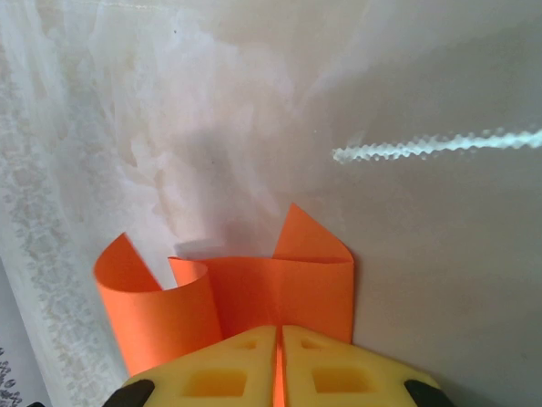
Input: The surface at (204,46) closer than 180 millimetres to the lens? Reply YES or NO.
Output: YES
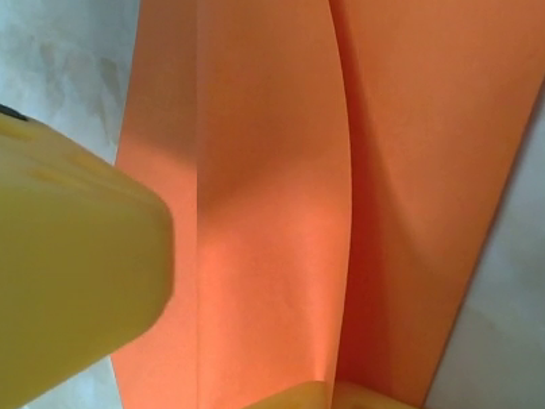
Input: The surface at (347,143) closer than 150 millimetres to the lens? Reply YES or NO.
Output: YES
